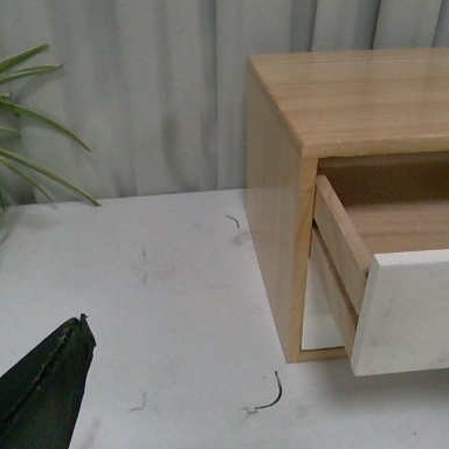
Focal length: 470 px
forward gap from the gripper tips along the tool axis to the drawer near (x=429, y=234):
21 cm
lateral correction for the drawer:
15 cm to the right
